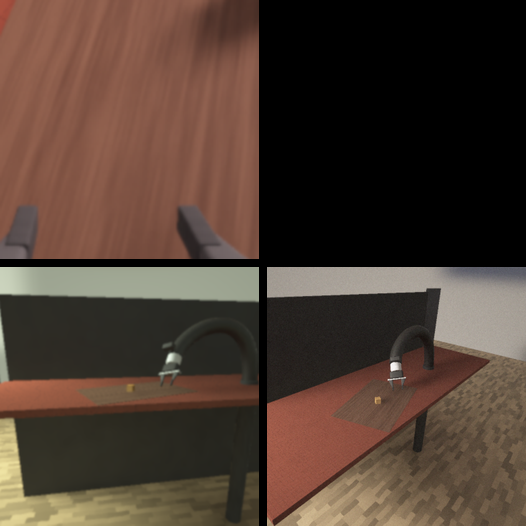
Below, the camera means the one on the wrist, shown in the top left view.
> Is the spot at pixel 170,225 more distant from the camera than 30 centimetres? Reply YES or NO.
NO.
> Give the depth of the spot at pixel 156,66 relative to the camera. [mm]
222 millimetres.
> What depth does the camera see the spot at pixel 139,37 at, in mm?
Looks like 231 millimetres.
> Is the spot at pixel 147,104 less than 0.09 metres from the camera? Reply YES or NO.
NO.
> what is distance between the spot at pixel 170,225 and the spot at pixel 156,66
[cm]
I'd say 7.7 centimetres.
